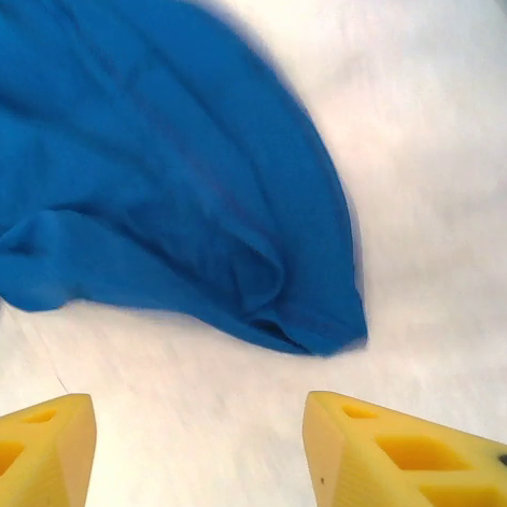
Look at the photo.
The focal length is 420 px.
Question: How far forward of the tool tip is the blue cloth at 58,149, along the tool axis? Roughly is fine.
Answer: Approximately 22 centimetres.

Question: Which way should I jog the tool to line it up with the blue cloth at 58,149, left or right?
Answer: For the blue cloth at 58,149, it's left.

